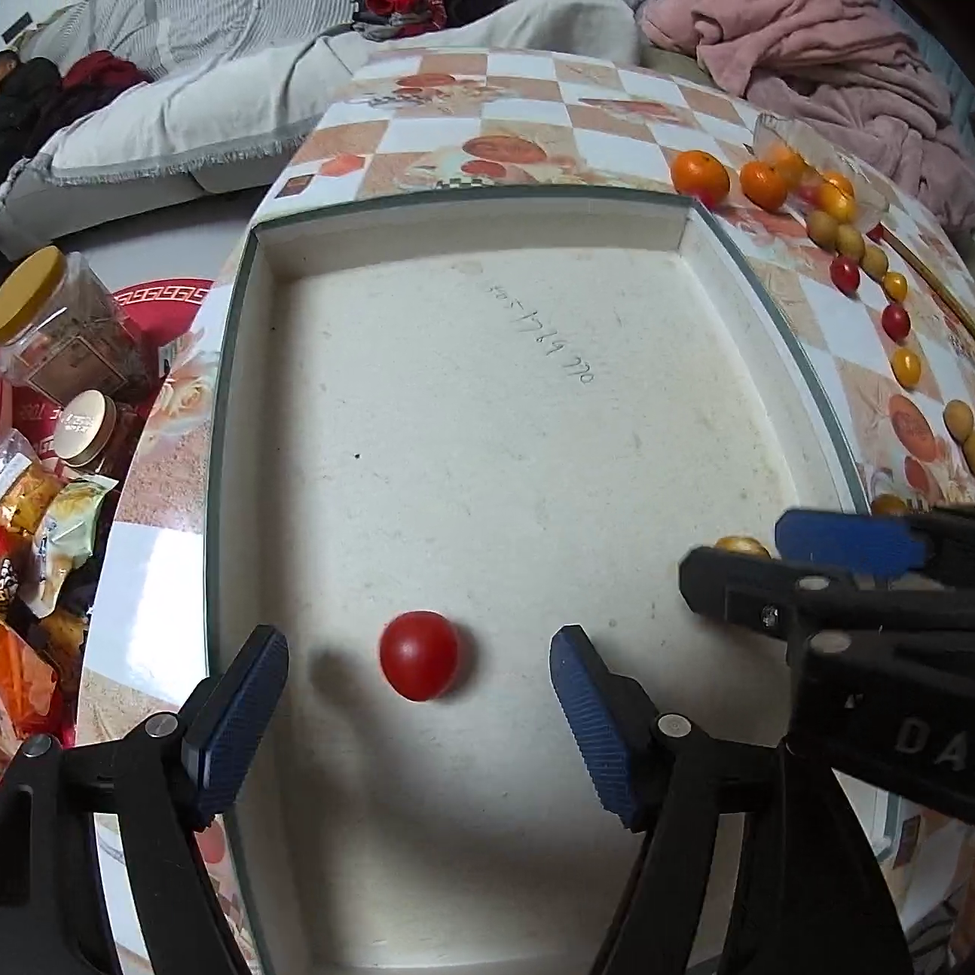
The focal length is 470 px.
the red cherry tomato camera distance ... 4.4 inches
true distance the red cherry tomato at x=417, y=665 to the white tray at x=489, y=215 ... 7.2 inches
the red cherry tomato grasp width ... 0.8 inches
